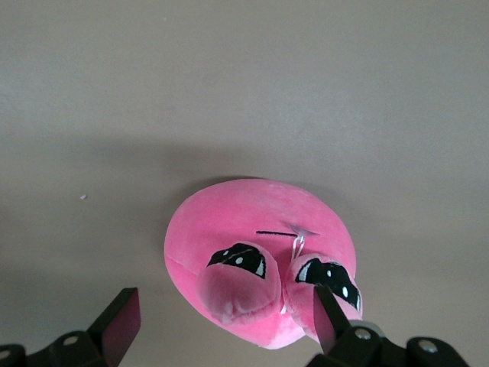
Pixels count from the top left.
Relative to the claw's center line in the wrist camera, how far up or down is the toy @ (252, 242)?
1.1 cm up
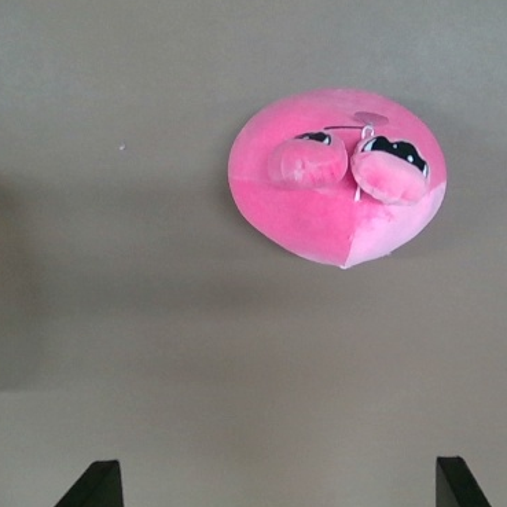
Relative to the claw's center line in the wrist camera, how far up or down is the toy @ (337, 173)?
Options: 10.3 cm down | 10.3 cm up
10.3 cm up
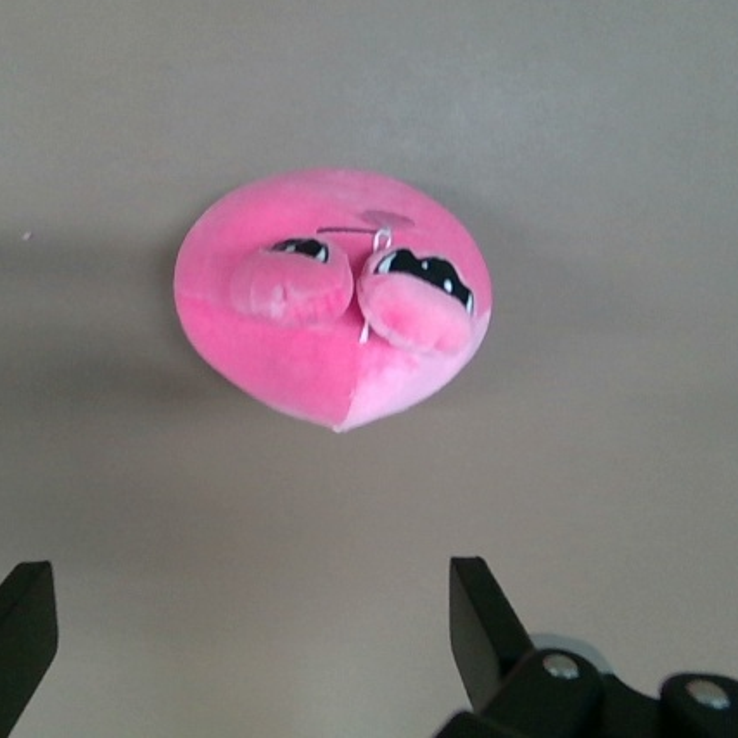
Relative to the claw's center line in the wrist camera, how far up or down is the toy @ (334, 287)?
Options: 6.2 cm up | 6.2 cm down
6.2 cm up
